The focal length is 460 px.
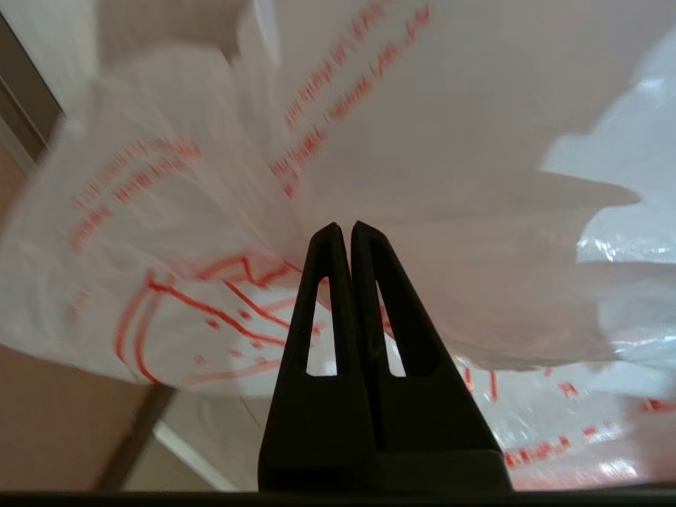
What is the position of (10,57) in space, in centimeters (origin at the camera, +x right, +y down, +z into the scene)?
(-19.0, -11.4, 25.4)

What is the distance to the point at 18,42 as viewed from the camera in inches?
10.00

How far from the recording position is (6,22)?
0.245m

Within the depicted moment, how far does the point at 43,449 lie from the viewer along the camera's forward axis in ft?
0.889

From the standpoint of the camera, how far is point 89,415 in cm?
30.3

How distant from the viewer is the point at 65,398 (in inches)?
11.27

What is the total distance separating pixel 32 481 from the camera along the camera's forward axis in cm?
26.5

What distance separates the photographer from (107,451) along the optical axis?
317 mm

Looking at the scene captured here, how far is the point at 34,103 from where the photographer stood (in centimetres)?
27.0

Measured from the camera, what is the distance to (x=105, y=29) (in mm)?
237
